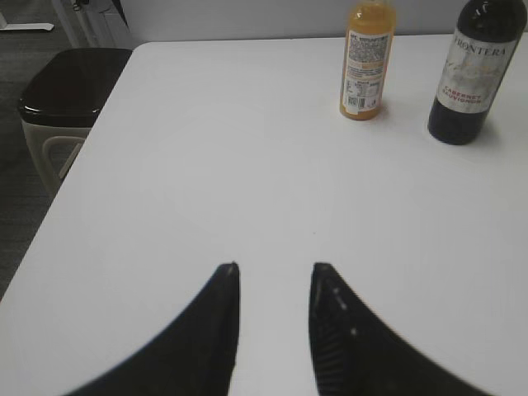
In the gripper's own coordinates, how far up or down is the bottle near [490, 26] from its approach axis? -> Up 7.7 cm.
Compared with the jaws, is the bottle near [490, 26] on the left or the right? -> Right.
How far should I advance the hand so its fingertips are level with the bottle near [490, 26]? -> 26.9 cm.
